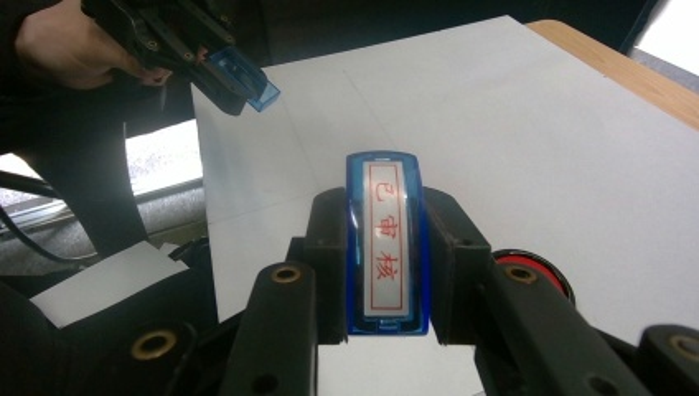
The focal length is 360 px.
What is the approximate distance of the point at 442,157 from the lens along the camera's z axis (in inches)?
14.33

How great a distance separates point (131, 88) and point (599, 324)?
44.3 cm

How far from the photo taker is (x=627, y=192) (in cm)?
32.3

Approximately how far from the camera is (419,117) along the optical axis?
1.339 ft

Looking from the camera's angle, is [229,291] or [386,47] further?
[386,47]

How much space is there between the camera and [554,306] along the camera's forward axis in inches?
2.40

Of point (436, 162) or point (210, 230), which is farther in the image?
point (436, 162)

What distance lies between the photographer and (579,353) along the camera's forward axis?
1.99 inches

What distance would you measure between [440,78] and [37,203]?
154.0 cm

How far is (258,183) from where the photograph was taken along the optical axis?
354mm

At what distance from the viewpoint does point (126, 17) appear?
23.4cm

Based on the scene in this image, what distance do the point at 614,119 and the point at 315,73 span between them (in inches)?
14.04

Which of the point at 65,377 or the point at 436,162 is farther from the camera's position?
the point at 436,162

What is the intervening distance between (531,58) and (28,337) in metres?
0.597

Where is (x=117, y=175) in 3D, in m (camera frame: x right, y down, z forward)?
(-0.272, -0.027, 0.420)

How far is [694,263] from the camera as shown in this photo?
0.273m

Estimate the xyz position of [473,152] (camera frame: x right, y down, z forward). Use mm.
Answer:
(129, -47, 366)
